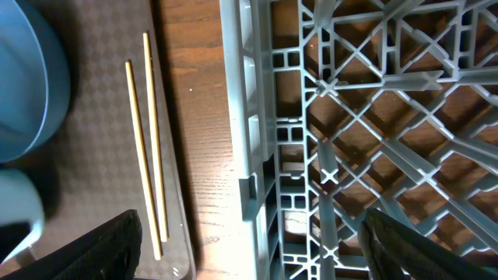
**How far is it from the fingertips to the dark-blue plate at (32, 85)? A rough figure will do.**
14in.

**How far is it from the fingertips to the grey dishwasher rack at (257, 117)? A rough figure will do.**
4in.

